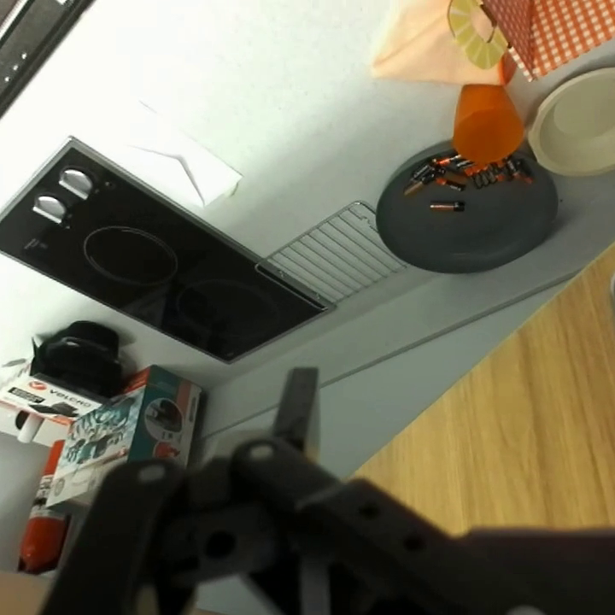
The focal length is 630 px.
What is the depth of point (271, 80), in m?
0.751
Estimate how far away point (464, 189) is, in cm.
87.5
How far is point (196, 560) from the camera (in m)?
0.113
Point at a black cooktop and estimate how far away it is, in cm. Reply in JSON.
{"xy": [86, 227], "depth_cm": 95.4}
